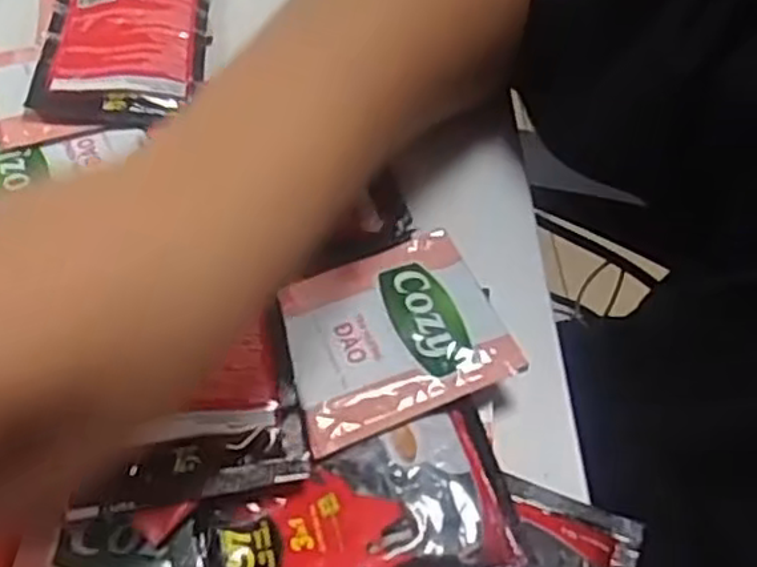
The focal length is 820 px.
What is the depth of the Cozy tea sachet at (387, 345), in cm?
28.1
